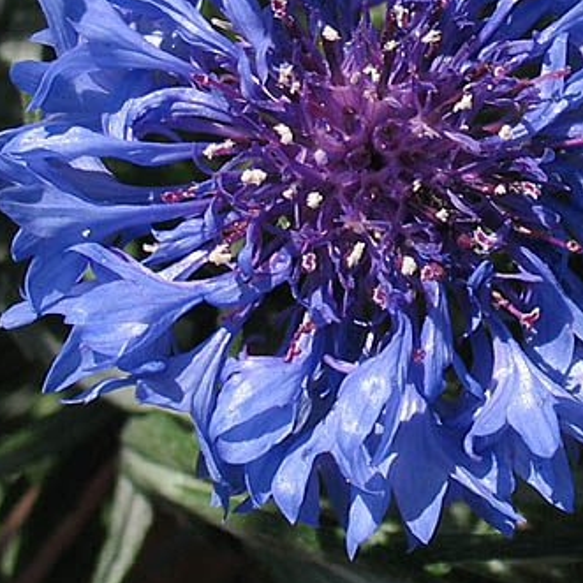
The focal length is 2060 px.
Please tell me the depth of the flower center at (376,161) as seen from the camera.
That's 5.1 in.
